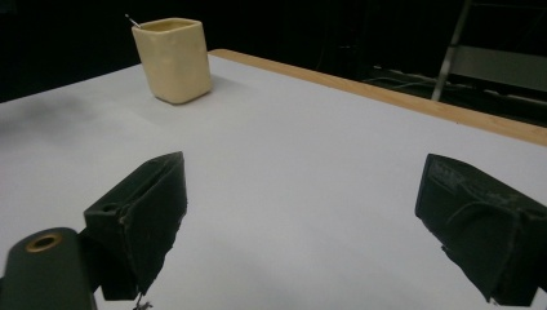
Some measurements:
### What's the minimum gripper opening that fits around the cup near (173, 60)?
0.097 meters

